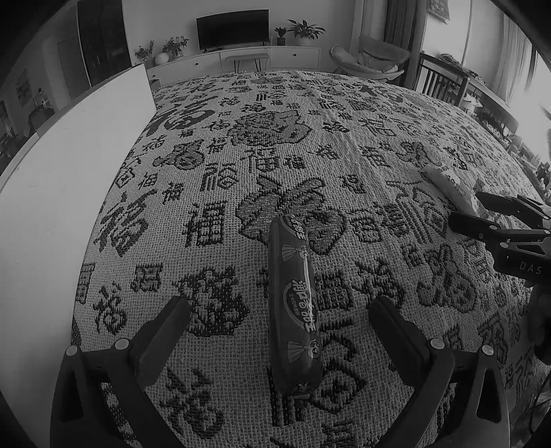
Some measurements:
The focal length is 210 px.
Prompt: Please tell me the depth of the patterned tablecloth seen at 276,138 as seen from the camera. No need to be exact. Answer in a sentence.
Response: It's about 20 cm away.

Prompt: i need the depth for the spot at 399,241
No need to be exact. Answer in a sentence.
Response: It's 13 cm away.

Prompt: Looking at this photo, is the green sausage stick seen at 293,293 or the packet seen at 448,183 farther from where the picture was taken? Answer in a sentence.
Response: The packet, it's more distant.

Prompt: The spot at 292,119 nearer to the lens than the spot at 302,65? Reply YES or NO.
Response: YES

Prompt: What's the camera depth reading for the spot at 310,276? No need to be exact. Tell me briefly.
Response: 10 cm.

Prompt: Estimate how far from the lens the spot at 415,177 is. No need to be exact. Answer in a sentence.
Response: Its depth is about 18 cm.

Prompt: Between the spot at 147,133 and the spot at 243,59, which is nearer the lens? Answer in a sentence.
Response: The spot at 147,133 is nearer the lens.

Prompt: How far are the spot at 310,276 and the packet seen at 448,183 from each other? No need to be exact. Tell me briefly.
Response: About 18 cm apart.

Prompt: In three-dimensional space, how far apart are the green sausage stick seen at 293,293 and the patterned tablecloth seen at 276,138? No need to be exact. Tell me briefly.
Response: Somewhere around 17 cm.

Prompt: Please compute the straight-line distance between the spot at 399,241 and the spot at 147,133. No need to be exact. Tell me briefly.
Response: Estimated: 33 cm.

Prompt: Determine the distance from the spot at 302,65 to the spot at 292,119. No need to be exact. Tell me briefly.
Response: About 261 cm, straight-line.

